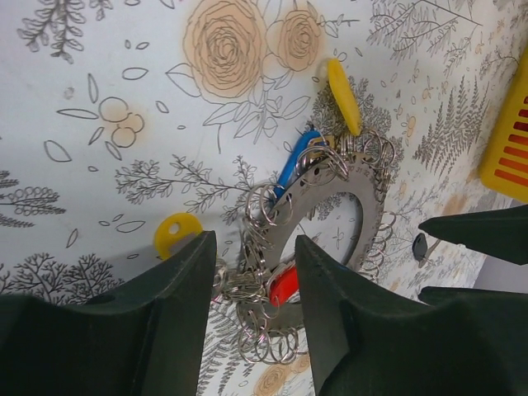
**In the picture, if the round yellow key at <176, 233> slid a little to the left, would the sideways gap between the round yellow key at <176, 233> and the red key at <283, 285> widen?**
Yes.

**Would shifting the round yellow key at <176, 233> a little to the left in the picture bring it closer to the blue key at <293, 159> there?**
No.

